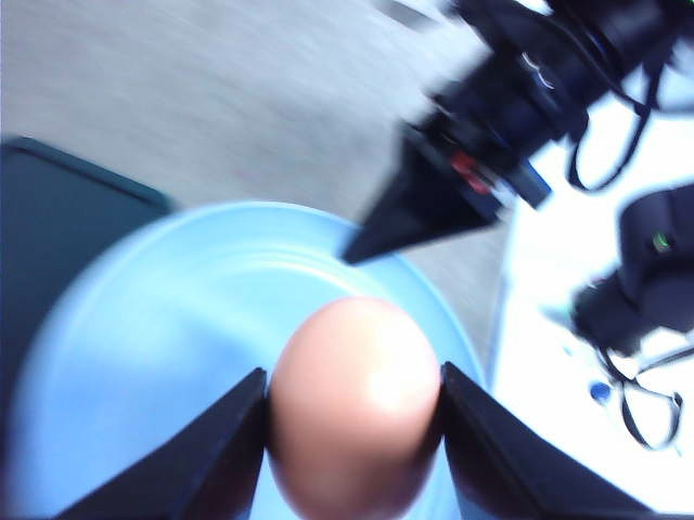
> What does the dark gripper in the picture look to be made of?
The gripper fingers look like they are made of black plastic.
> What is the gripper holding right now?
A pinkish, egg-shaped object
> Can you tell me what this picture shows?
A black gripper holds a pinkish, rounded object over a light blue round dish, with blurry dark equipment and cables on a white surface to the right.
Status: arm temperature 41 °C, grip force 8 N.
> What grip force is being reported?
The reported grip force is 8 N.
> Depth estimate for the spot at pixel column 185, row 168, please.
42.3 centimetres
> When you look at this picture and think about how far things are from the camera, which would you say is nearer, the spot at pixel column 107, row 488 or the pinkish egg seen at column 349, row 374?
the spot at pixel column 107, row 488
